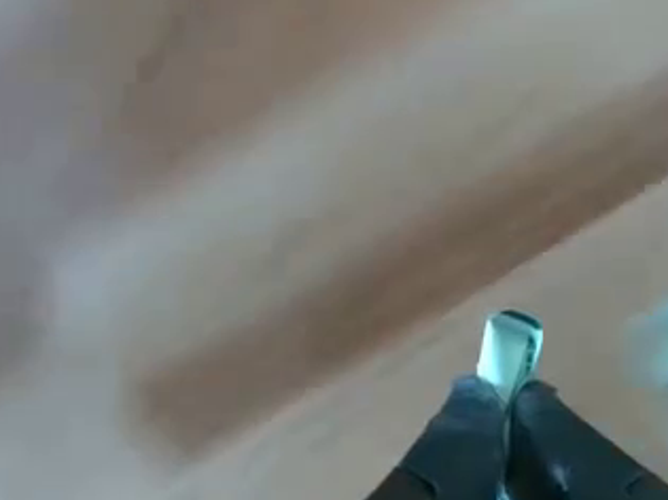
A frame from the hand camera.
(1) Estimate depth: the point at <516, 454>. Answer in centimetres. Answer in a sentence.
Solution: Relative to the camera, the point at <516, 454> sits at a depth of 8.6 centimeters.
(2) Can you tell how far the point at <107, 496> is from the camera (centimetres)? Answer in a sentence.
Solution: In this image, the depth of the point at <107, 496> is roughly 13.3 centimeters.
(3) Find the distance between the point at <425, 123> and the camera. Answer in centimetres. Answer in a sentence.
Solution: The distance between the lens and the point at <425, 123> is 11.8 centimeters.
(4) Out of the point at <435, 467> and the point at <478, 104>, which is closer in? Answer in a sentence.
Solution: Measured from the camera, the closer of the point at <435, 467> and the point at <478, 104> is the point at <435, 467>.
